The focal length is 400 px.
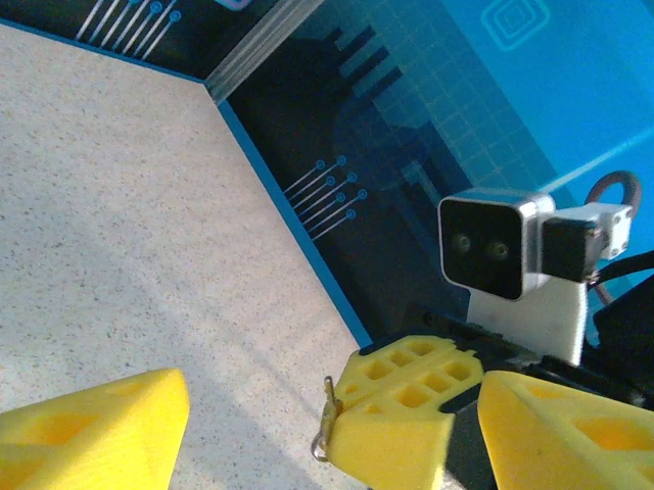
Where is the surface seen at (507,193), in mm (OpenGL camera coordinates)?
(76, 22, -167)

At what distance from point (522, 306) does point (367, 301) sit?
0.59 metres

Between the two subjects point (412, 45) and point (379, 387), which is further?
point (412, 45)

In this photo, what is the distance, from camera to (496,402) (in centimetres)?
8.5

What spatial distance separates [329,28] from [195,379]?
0.61 m

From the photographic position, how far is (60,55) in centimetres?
49.4

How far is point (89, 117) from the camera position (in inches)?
18.82

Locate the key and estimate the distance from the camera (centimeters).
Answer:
(329, 413), 12.8 centimeters

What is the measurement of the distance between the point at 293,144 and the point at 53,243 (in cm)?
48.5

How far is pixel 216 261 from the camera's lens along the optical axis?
0.52m

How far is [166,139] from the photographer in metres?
0.57

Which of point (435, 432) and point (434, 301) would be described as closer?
point (435, 432)

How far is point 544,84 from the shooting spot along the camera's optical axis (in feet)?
1.91

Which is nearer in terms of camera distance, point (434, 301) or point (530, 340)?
point (530, 340)

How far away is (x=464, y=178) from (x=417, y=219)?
0.339ft

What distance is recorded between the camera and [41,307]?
1.074 ft

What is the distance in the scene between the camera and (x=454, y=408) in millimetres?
125

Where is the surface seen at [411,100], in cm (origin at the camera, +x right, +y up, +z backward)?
(14.1, 24.1, -66.3)
